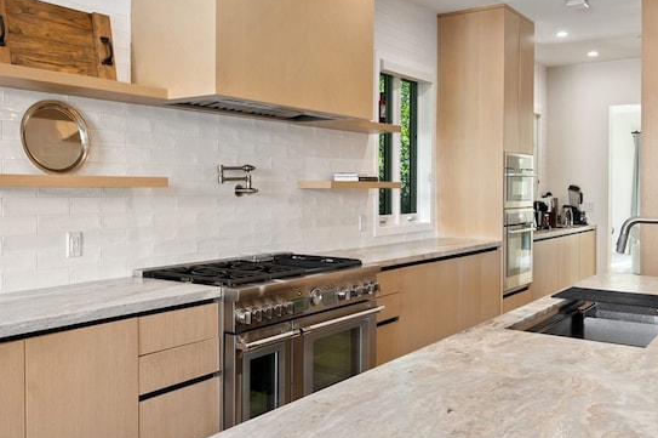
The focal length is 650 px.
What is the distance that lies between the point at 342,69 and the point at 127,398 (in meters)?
2.17

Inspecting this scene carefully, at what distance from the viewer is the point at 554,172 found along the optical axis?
796 centimetres

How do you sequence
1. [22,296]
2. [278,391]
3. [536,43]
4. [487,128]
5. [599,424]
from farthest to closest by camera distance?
[536,43], [487,128], [278,391], [22,296], [599,424]

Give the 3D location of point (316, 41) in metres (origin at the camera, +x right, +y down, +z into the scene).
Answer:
(-0.07, -0.96, 3.53)

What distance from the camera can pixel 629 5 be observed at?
5.28 metres

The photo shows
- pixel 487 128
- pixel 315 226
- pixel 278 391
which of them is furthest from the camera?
pixel 487 128

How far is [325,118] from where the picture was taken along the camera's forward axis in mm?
3858

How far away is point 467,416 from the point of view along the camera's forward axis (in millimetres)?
1276

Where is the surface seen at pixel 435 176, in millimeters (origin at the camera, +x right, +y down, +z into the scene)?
(931, -371, 5710)

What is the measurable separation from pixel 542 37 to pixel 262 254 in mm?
4104

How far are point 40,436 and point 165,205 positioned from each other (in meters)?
1.38

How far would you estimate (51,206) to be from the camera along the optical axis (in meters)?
2.78

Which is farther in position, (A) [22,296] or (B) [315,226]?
(B) [315,226]

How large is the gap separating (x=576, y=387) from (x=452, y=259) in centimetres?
326

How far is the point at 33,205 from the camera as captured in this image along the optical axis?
2709mm

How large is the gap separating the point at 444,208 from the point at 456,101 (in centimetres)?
93

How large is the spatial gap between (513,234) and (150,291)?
12.1 ft

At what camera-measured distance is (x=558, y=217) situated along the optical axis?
7504mm

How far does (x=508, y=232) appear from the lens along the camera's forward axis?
5486 mm

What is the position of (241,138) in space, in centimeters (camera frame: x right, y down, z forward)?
(-50, -46, 371)

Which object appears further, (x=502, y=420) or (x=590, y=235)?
(x=590, y=235)

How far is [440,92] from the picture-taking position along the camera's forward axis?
5685 millimetres
